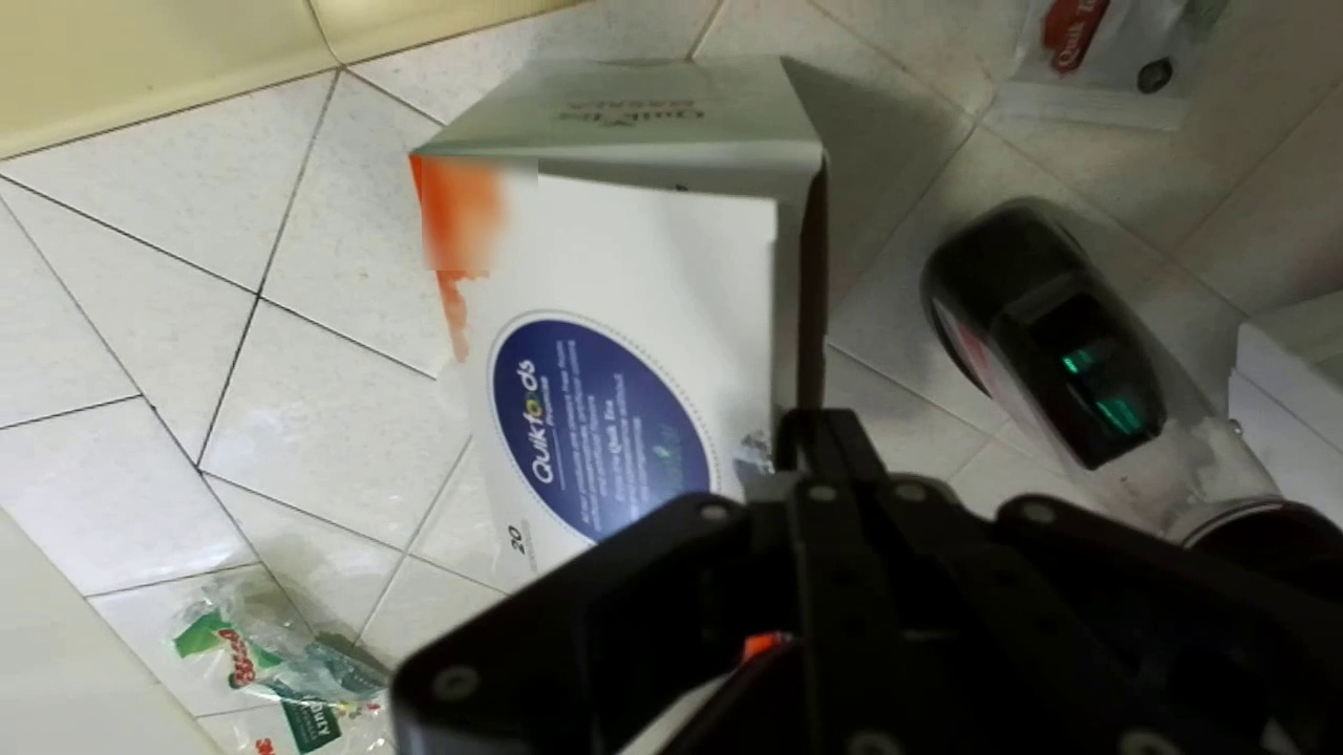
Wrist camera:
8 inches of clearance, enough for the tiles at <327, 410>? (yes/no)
Yes

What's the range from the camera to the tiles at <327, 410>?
36 centimetres

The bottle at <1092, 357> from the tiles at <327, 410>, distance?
32 centimetres

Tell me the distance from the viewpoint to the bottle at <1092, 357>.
24 centimetres

